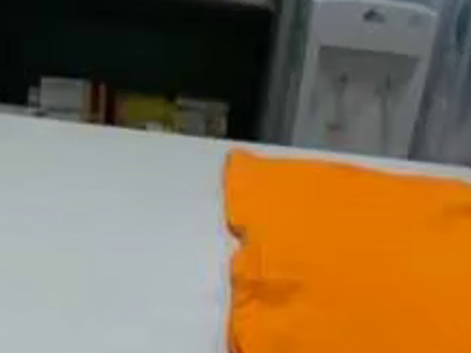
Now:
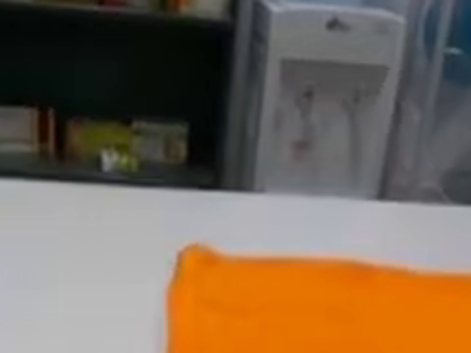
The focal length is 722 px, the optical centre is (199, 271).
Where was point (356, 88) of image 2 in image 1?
[388, 76]
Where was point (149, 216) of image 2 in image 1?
[208, 158]
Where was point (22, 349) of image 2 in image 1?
[121, 235]
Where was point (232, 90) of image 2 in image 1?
[272, 73]
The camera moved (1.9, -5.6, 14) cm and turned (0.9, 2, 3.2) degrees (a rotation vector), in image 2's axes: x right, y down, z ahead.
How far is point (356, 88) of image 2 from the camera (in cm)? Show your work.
Same point in image 1: (388, 76)
Lens distortion: small
Without the rotation = (388, 76) rotated by (-0.9, -2, -3.2) degrees = (350, 80)
Parallax in y = 80 - 88 = -8 px, too small to triangulate
Depth by eye: about 156.3 cm
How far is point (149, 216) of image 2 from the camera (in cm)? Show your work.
Same point in image 1: (208, 158)
Lens distortion: small
Without the rotation = (208, 158) rotated by (-0.9, -2, -3.2) degrees = (177, 170)
Parallax in y = 170 - 216 = -46 px
Pixels from centre = 170 - 271 = -101 px
Depth = (focal length * move down - pixels from centre * move ahead) / parallax = (722 * (-5.6) - (-101) * 14) / (-46) = (-4043.2 - (-1414)) / (-46) = -2629.2 / (-46) = 57.2 cm
